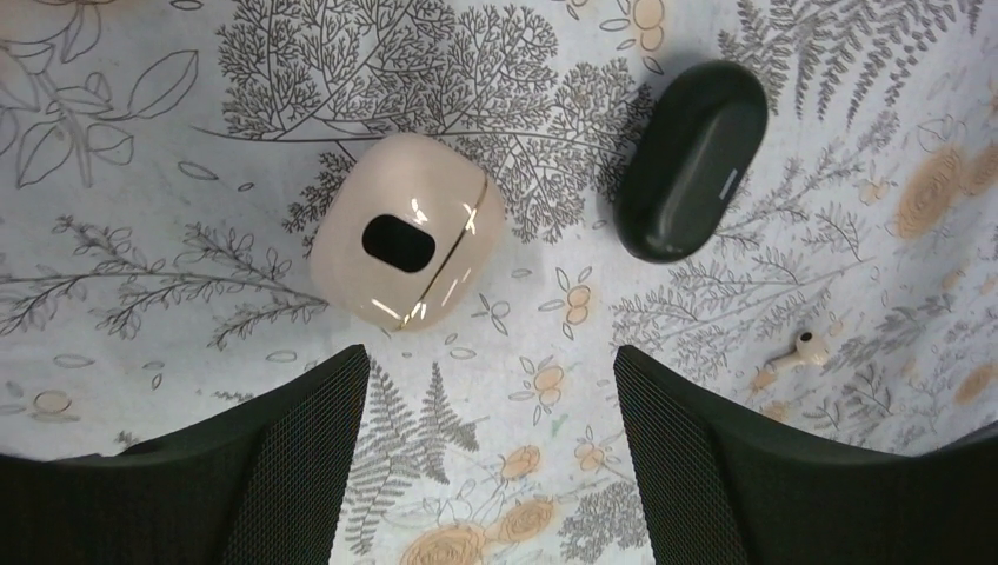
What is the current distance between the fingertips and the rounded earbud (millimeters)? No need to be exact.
Close to 188 millimeters.
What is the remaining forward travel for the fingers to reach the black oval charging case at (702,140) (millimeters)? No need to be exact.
Still 50 millimeters.
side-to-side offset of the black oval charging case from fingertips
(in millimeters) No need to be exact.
Estimate: 63 millimeters right.
